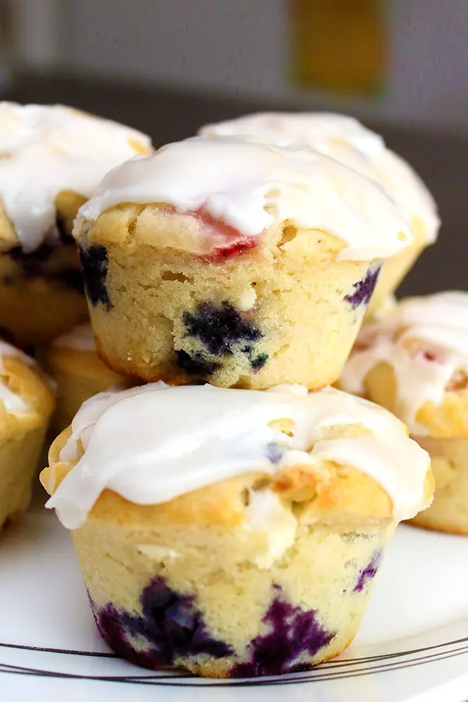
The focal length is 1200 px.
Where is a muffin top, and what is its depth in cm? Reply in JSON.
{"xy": [232, 448], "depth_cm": 21.9}
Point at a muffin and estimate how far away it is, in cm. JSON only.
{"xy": [231, 520], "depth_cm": 20.9}
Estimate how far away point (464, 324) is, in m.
0.29
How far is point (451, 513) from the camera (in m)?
0.28
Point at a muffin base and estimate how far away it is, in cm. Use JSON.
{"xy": [227, 593], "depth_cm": 21.7}
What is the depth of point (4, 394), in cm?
26.4
